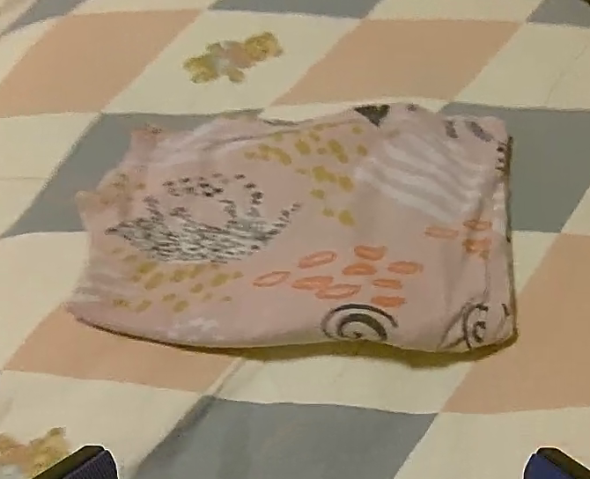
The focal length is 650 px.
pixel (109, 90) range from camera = 21.5 inches
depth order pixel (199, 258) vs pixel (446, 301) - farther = pixel (199, 258)
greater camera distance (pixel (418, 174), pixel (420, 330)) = pixel (418, 174)
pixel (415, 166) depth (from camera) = 17.2 inches
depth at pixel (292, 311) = 15.1 inches
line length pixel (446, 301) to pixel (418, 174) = 4.1 inches
